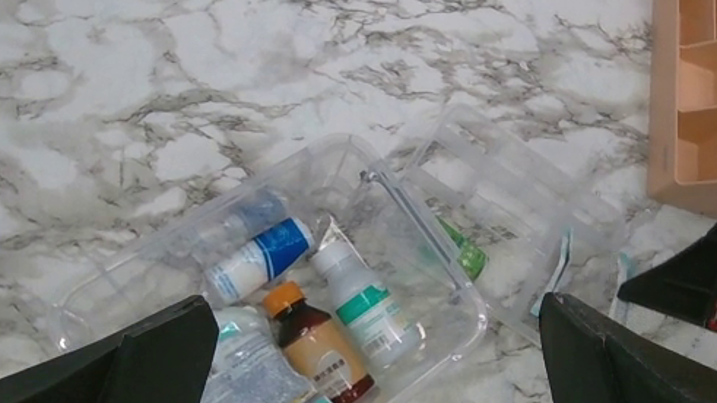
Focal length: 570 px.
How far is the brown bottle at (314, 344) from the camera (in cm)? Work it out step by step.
True size ≈ 4.1 cm
Edges: (290, 362), (338, 328)
Size in pixels = sqrt((338 - 290)^2 + (362 - 328)^2) = 59 px
Depth = focal length * true size / size in pixels = 570 * 4.1 / 59 = 39.6 cm
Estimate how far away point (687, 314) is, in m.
0.390
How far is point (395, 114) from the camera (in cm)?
52.9
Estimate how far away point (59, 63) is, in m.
0.460
